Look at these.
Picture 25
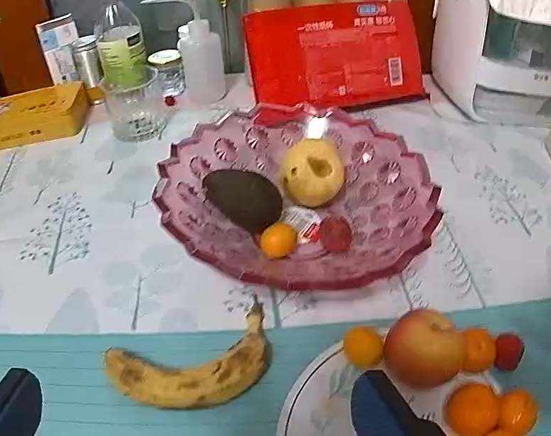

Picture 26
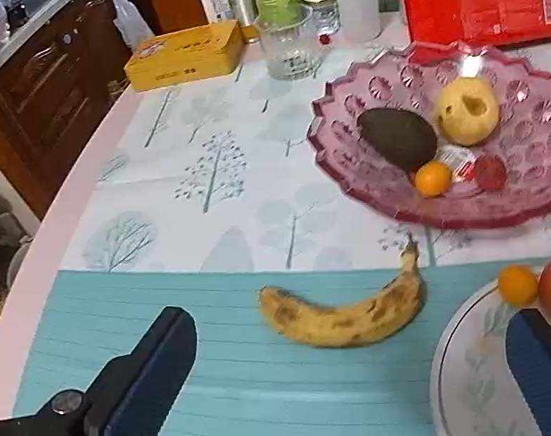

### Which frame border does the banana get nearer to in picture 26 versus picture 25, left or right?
right

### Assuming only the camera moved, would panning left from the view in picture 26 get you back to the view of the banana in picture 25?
no

